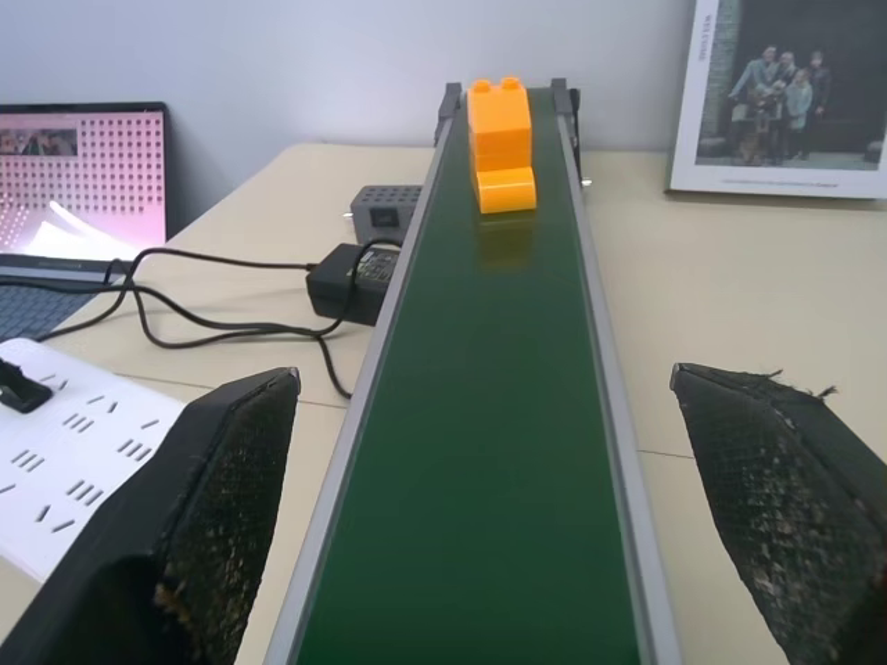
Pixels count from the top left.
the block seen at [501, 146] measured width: 3 centimeters
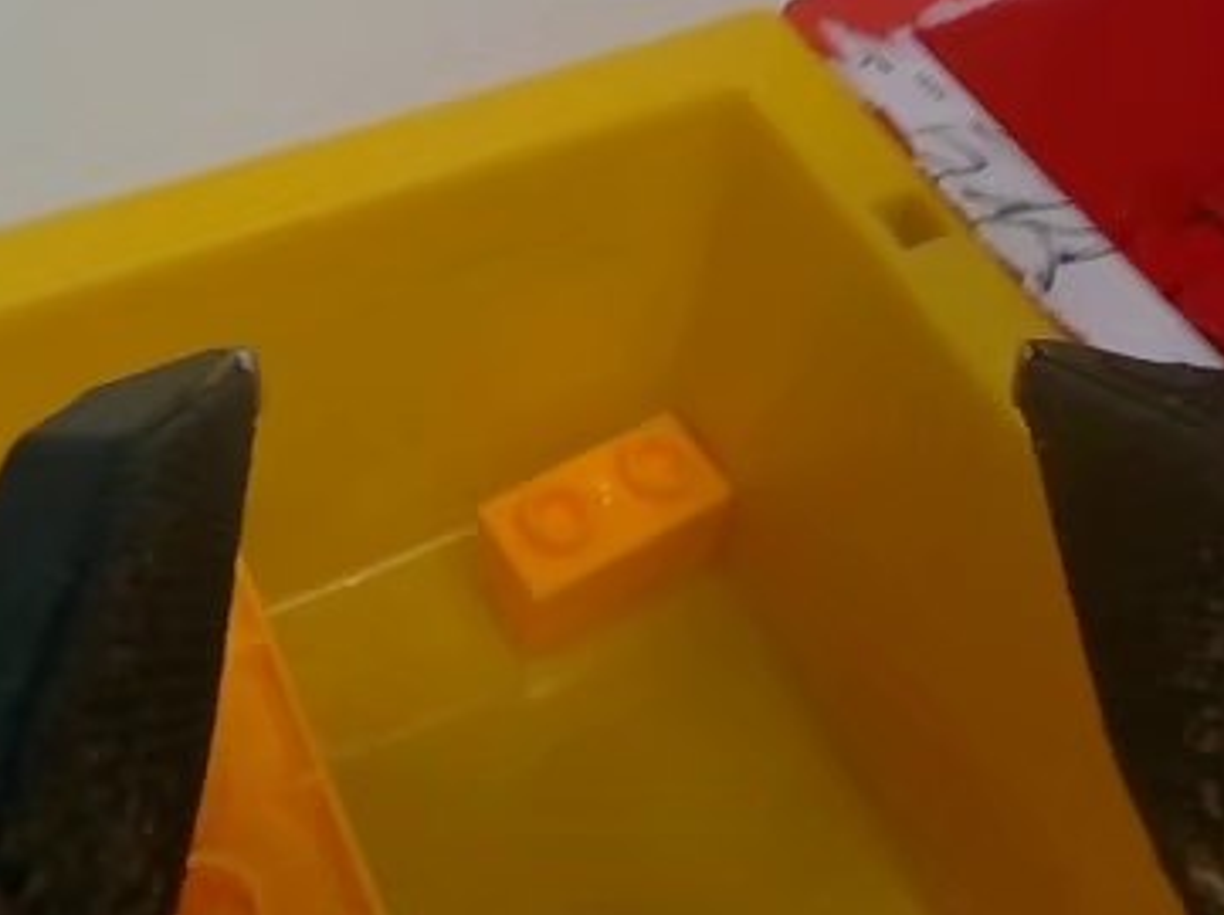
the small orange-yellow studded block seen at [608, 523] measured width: 2 centimeters
